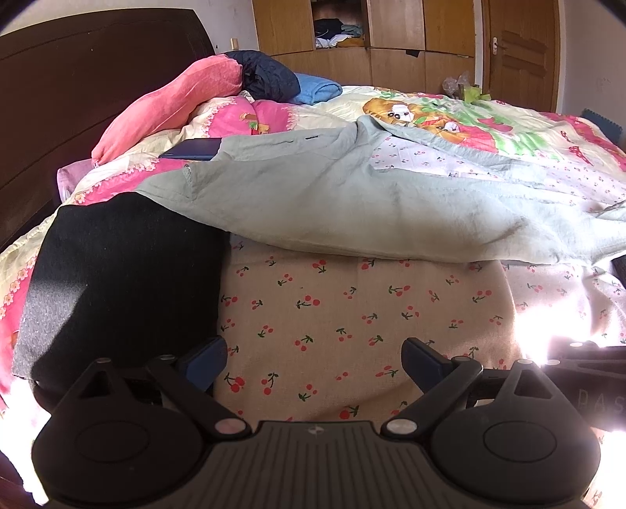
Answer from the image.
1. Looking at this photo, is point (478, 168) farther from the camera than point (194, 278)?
yes
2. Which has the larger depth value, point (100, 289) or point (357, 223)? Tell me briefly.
The farther one is point (357, 223).
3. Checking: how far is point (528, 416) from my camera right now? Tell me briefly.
Roughly 5.2 cm.
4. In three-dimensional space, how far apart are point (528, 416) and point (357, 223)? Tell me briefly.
~25.5 cm
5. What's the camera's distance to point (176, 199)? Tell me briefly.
The depth is 25.4 cm.
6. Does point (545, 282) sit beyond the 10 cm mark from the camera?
yes
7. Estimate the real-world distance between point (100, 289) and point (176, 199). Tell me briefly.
Around 11.2 cm, point to point.
